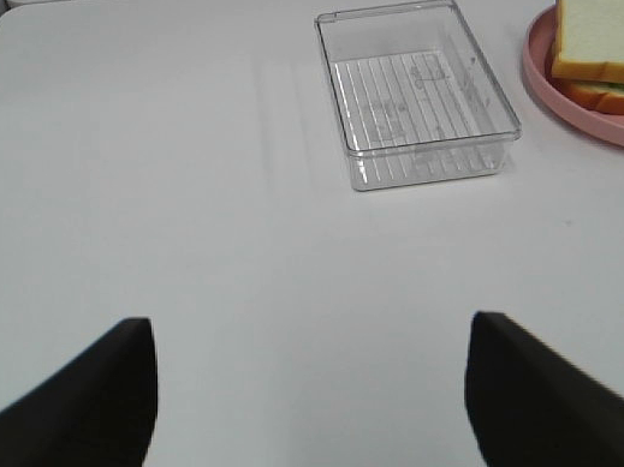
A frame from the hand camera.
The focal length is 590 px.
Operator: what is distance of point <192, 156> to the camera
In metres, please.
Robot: About 0.506 metres.
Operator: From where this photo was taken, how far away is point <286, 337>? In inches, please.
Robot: About 15.7 inches.
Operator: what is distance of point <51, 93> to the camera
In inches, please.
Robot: About 22.3 inches.
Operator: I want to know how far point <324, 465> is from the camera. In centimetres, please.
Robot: About 34.9 centimetres.
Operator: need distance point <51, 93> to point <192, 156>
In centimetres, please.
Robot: About 17.4 centimetres.
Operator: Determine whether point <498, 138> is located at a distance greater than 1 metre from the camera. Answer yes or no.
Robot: No.
